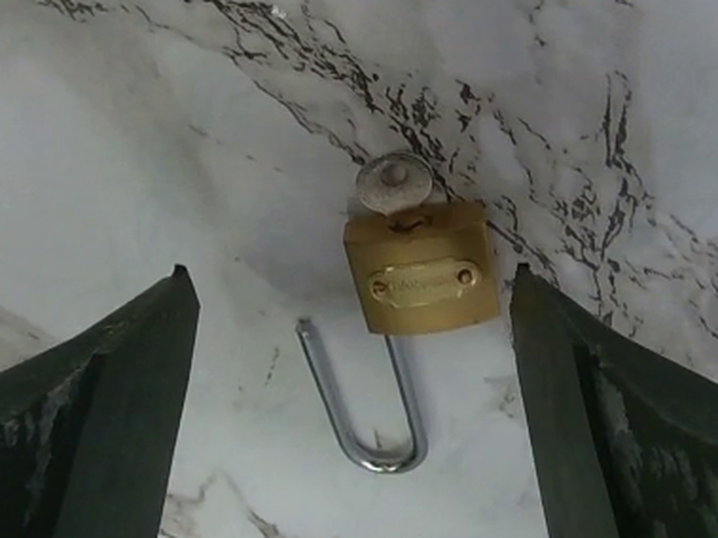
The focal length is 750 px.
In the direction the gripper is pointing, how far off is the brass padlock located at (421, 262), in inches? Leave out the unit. 0.3
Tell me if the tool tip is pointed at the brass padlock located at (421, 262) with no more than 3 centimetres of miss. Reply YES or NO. YES
